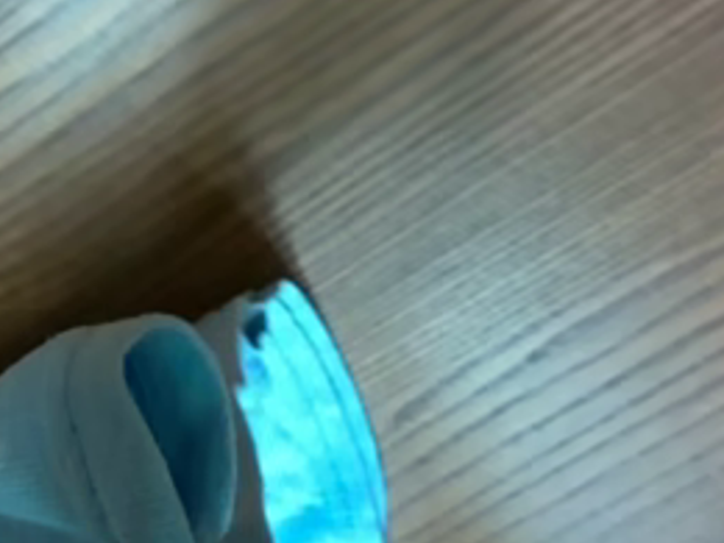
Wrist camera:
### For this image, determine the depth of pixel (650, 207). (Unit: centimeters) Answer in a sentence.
The camera sees pixel (650, 207) at a depth of 27.9 cm.

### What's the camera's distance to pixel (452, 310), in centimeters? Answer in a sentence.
Relative to the camera, pixel (452, 310) sits at a depth of 28.6 cm.

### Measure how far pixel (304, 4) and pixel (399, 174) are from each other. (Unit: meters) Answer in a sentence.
A straight line from pixel (304, 4) to pixel (399, 174) would be 0.055 m long.

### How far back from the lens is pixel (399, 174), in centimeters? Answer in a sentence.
Pixel (399, 174) lies at roughly 26.5 cm from the camera.

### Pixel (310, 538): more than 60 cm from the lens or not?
no

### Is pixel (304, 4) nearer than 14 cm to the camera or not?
no

